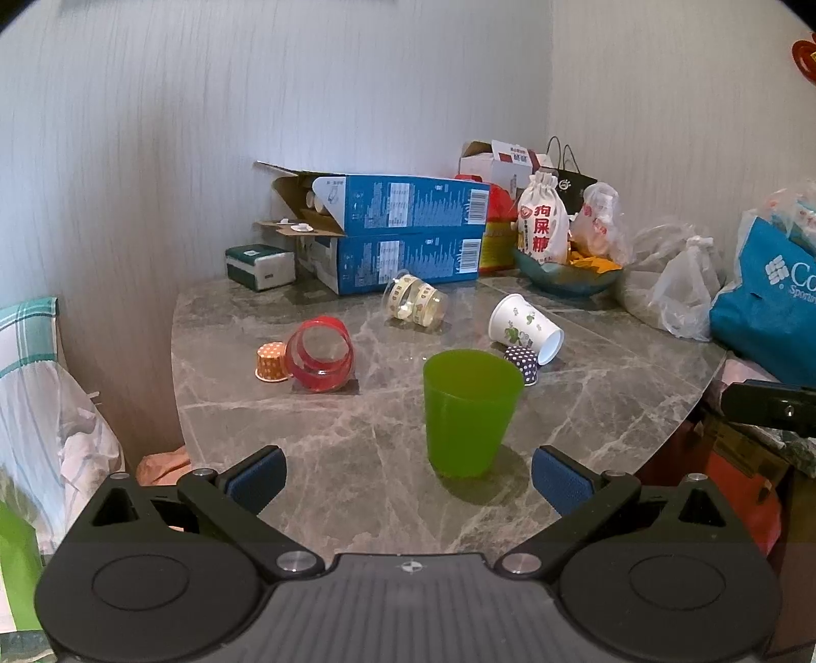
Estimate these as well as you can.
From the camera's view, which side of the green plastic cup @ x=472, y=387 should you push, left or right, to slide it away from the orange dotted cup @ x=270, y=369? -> left
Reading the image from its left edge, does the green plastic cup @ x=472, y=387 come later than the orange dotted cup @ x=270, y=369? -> yes
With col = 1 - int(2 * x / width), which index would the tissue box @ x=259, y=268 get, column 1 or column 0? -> column 1
